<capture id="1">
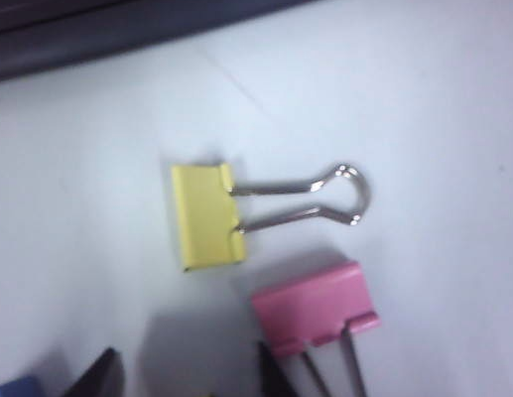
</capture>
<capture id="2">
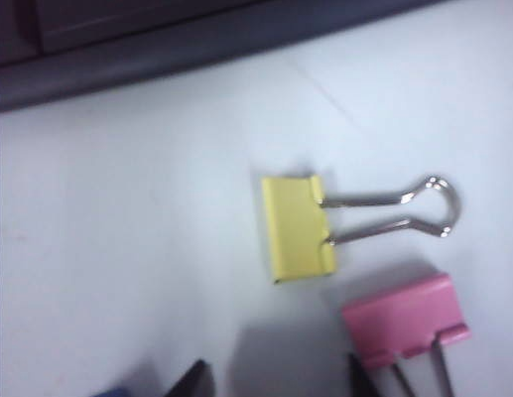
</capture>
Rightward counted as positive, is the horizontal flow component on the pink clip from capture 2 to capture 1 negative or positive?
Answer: negative
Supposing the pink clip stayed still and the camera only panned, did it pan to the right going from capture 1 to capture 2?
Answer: no
